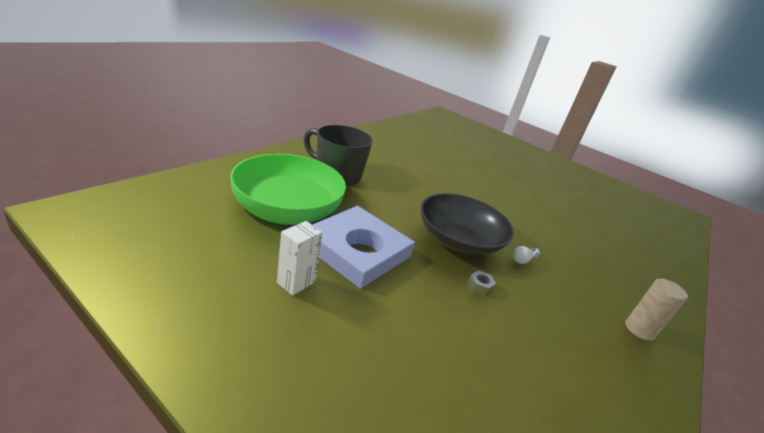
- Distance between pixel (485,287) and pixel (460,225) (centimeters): 13.9
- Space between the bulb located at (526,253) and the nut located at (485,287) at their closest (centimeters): 6.8
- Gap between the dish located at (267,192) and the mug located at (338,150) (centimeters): 0.6
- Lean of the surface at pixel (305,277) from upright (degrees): 0
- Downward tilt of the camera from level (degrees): 31
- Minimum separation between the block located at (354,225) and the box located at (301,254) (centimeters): 3.2
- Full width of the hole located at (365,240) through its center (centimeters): 4.6
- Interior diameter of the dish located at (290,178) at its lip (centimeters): 14.1
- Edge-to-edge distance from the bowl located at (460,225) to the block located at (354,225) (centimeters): 3.2
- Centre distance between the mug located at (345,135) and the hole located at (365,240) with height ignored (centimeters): 19.9
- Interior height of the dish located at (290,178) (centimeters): 2.9
